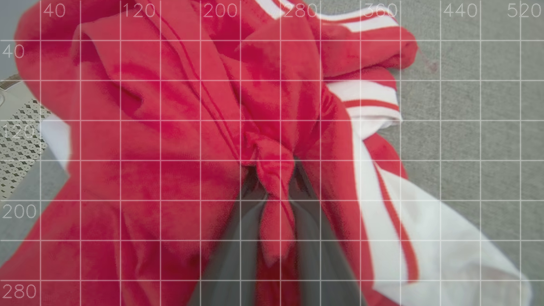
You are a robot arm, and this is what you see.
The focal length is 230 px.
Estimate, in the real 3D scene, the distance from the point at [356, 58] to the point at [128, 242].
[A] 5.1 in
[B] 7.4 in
[A]
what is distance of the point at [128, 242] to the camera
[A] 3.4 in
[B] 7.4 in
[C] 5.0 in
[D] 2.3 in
[A]
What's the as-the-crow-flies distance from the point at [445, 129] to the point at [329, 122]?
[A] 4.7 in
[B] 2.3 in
[B]
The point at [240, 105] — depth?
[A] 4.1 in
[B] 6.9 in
[A]
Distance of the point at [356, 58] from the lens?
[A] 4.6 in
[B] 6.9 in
[A]
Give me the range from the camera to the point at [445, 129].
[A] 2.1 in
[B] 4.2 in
[B]
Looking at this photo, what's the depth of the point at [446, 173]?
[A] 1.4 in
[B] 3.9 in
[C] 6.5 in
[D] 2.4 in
[B]
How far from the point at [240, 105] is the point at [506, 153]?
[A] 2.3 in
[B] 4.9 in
[B]
